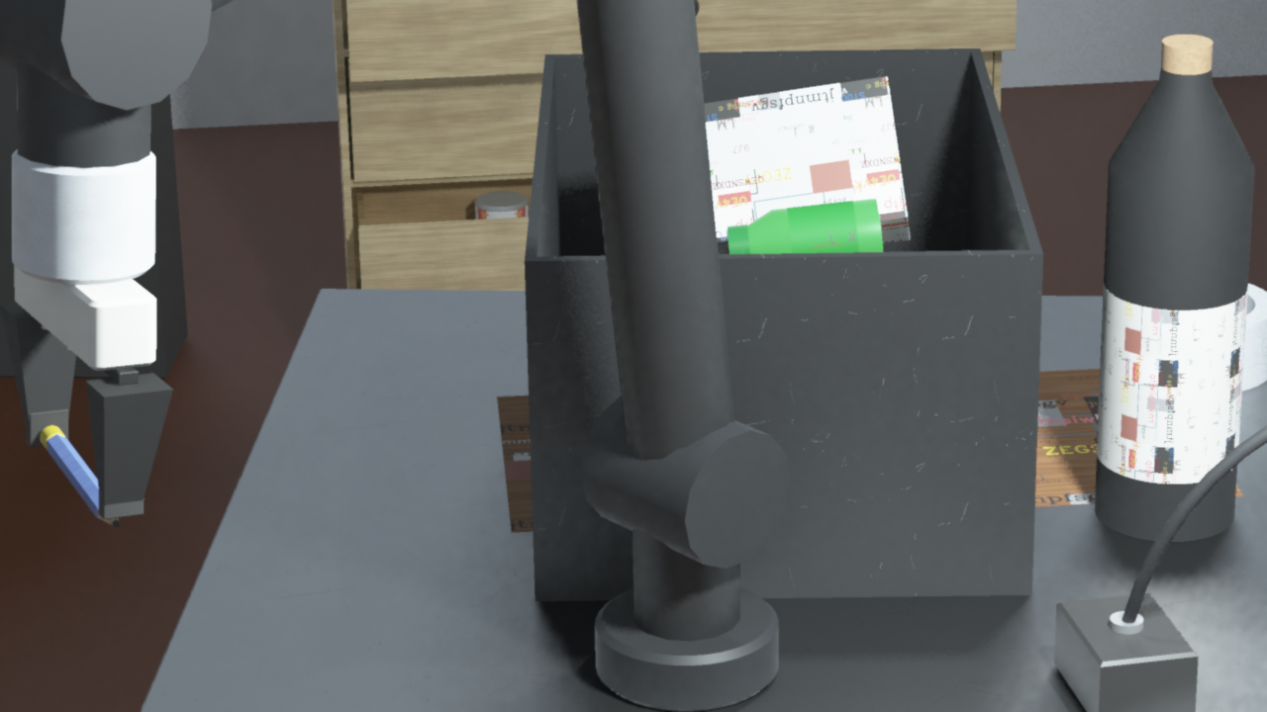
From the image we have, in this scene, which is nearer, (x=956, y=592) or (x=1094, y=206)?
(x=956, y=592)

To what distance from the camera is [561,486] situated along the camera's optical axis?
197.6cm

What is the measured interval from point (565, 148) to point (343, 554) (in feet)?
1.258

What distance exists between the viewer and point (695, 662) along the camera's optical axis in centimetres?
186.0

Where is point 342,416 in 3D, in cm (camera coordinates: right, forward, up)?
(-19.9, 226.8, -4.2)

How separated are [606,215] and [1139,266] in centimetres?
39.0

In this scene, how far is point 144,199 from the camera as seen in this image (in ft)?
5.021

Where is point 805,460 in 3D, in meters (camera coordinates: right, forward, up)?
(0.102, 1.968, -0.062)

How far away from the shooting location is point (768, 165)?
7.015 feet

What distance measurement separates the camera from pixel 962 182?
2.317 metres

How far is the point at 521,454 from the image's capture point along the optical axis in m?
2.205

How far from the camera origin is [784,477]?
1.863m

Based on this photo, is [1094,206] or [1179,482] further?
[1094,206]

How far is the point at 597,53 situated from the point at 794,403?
31.0cm

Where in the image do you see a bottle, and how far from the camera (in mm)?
(812,229), 2079 mm

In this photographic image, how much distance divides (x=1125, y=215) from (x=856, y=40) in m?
1.873

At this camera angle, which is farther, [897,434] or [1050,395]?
[1050,395]

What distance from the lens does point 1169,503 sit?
6.742ft
